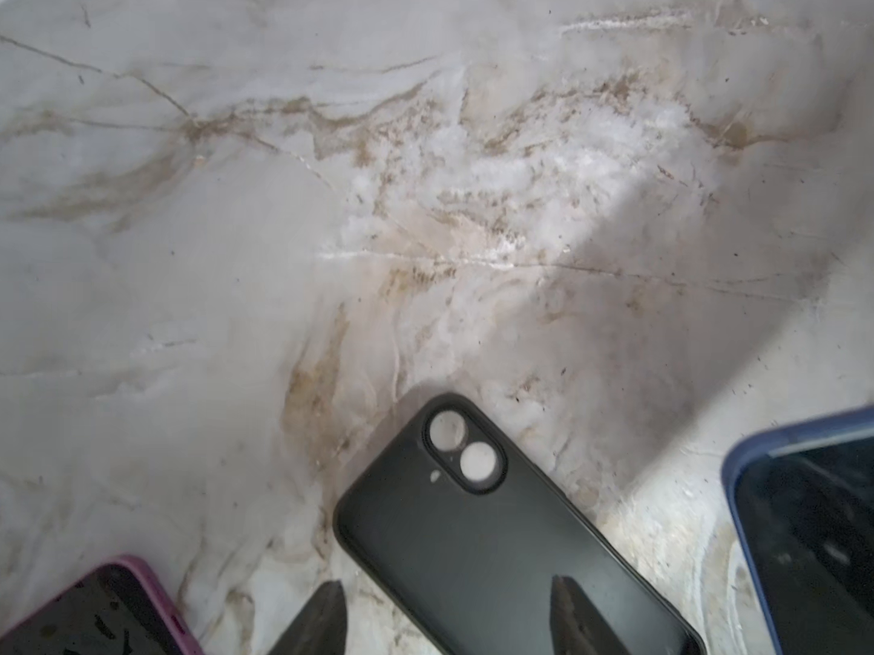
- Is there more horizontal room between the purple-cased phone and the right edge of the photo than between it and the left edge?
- Yes.
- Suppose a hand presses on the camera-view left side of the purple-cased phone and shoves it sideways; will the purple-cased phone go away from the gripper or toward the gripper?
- Toward the gripper.
